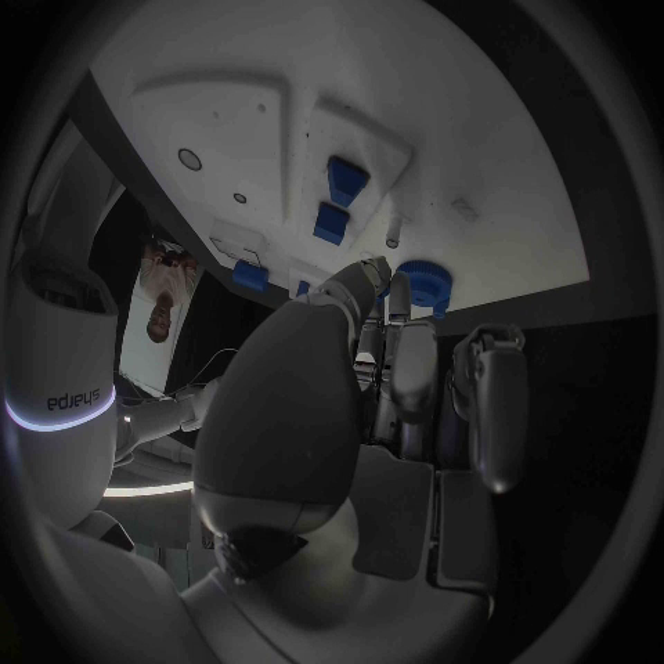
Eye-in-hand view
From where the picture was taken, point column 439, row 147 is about 6.1 cm away.
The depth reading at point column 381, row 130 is 6.5 cm.
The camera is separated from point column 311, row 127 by 6.8 cm.
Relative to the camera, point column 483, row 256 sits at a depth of 9.7 cm.
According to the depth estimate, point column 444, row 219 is 9.4 cm from the camera.
